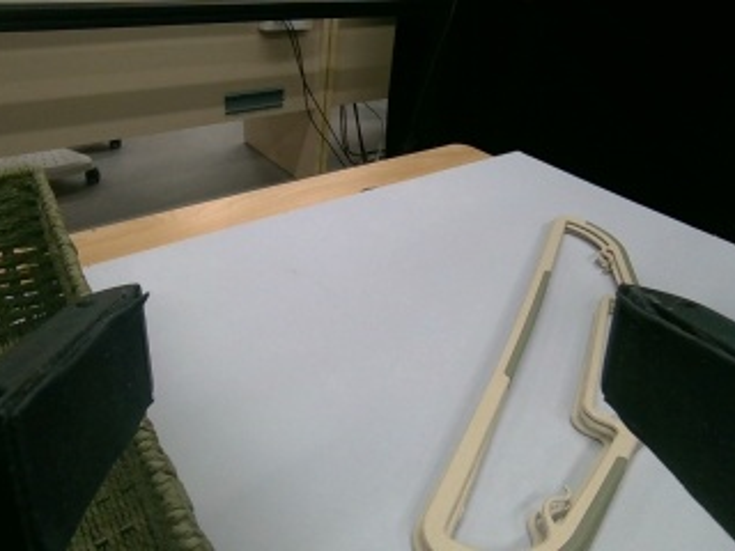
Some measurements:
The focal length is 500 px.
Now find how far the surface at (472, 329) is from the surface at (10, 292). ~33.6 cm
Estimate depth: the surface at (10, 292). ~31.5 cm
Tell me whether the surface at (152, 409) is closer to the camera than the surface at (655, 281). Yes
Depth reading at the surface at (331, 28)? ~157.3 cm
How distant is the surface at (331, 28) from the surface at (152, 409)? ~154.1 cm
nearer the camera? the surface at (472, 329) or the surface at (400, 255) The surface at (472, 329)
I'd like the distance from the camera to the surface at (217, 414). ~30.4 cm
